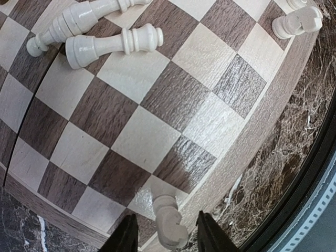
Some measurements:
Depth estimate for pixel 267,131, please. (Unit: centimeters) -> 11.2 cm
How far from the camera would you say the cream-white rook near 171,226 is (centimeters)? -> 8.6 cm
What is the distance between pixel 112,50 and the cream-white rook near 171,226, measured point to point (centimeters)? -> 9.5 cm
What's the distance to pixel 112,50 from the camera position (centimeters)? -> 8.1 cm
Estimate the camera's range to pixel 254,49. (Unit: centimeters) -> 10.0 cm
